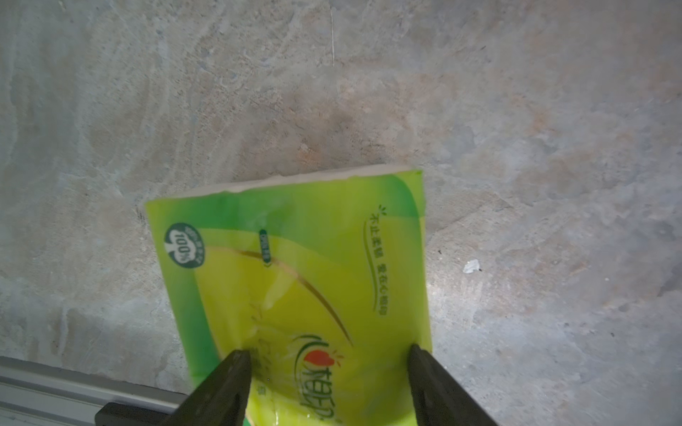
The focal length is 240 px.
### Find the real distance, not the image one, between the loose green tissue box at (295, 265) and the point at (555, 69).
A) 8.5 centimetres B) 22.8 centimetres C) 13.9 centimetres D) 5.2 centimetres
C

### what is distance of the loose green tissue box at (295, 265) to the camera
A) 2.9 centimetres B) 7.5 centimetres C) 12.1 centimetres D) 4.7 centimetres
B

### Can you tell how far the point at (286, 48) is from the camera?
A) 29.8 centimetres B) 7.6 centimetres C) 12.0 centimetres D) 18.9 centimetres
C

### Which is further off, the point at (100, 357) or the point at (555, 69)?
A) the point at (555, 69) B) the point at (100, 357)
B

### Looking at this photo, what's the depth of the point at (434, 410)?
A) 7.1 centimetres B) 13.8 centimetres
A

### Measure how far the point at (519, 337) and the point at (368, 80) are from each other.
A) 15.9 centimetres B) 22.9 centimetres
A

